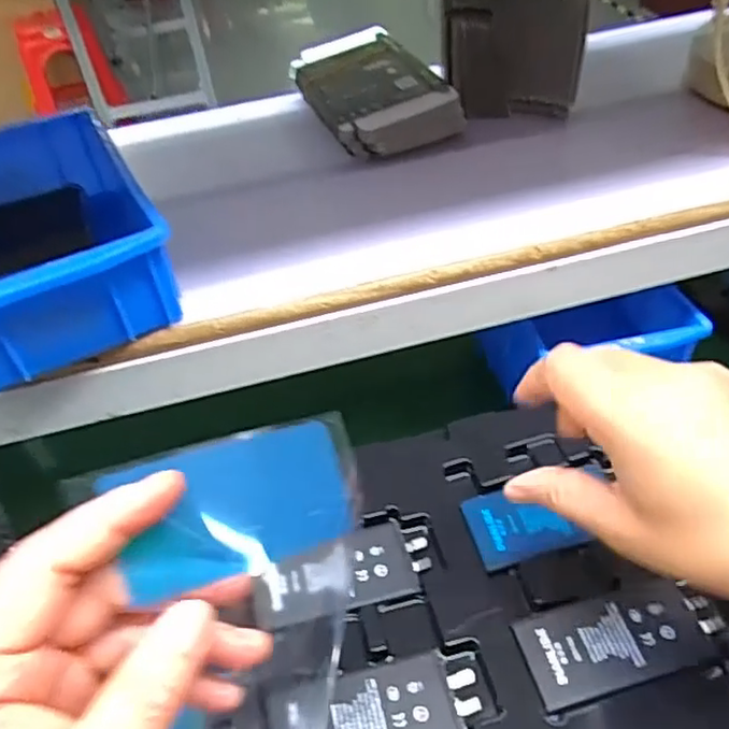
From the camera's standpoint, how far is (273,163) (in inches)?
21.22

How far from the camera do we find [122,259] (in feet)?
1.112

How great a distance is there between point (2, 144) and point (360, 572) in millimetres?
360

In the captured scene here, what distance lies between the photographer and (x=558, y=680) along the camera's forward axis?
315 mm

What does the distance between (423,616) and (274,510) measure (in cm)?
14.5

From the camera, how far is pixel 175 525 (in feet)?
0.706

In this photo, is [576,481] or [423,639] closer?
[576,481]

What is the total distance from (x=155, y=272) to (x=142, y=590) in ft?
0.637

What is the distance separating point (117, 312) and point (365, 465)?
0.161 m

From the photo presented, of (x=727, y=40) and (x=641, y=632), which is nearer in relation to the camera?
(x=641, y=632)

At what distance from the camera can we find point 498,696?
31.1cm

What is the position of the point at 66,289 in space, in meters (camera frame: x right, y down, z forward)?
(-0.148, -0.037, 0.336)

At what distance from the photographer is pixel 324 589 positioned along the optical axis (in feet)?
1.150

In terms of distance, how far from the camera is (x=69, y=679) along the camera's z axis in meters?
0.205

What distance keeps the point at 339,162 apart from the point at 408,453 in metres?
0.253

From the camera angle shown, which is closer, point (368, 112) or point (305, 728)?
point (305, 728)

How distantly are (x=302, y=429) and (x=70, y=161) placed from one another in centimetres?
33.2

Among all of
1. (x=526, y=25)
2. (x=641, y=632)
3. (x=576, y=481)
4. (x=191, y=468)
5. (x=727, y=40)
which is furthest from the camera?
(x=526, y=25)

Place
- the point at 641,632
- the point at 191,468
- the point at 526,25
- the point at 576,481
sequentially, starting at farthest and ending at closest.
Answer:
the point at 526,25 > the point at 641,632 > the point at 576,481 > the point at 191,468

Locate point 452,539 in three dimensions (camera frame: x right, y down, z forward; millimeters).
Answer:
(48, 95, 369)

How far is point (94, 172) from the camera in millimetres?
481

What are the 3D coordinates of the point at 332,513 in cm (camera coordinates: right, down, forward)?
(-1.1, 5.4, 24.5)

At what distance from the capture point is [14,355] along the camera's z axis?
1.140 feet
